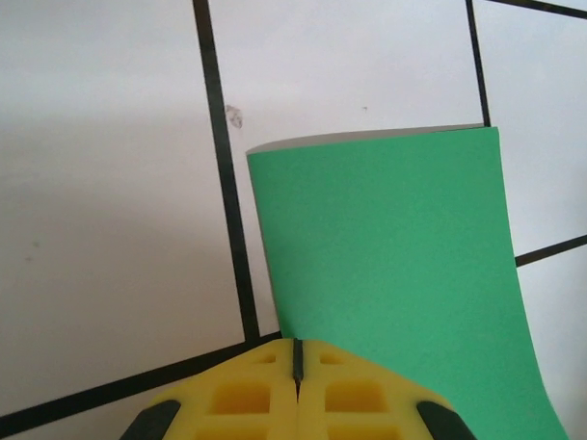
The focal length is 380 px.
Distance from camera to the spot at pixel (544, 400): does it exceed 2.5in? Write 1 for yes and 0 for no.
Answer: 1
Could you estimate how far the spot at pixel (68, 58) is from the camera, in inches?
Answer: around 3.0in
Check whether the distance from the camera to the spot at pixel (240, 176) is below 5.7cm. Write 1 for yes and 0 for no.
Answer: 0
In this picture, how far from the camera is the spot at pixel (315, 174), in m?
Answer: around 0.100m
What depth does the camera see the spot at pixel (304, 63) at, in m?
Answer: around 0.103m
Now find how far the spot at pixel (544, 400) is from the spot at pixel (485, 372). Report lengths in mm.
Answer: around 36mm
